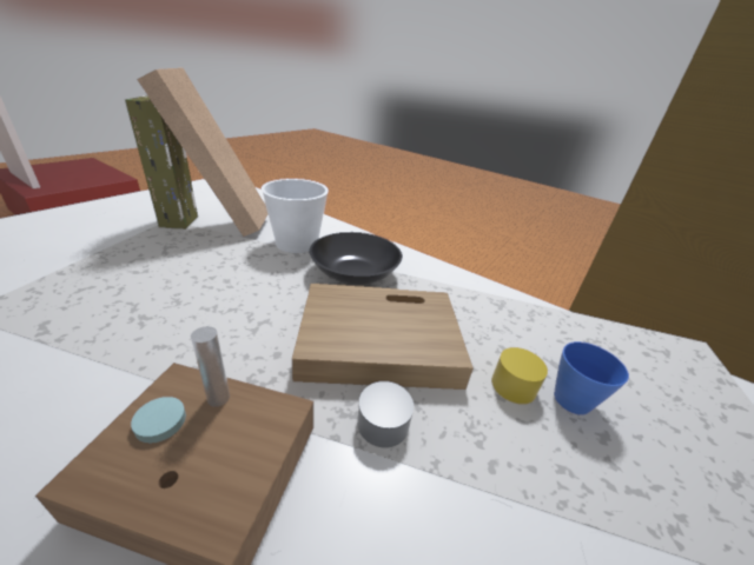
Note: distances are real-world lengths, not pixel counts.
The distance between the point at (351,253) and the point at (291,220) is 9 centimeters.
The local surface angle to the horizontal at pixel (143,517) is 0 deg.
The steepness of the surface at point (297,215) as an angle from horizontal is 81 deg.
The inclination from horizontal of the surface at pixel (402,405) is 0 deg.
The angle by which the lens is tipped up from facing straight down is 57 deg.
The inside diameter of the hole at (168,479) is 1 centimeter.
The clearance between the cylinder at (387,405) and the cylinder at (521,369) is 8 centimeters.
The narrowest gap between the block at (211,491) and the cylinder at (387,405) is 3 centimeters.
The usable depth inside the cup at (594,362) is 4 centimeters.
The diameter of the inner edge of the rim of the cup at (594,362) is 4 centimeters.
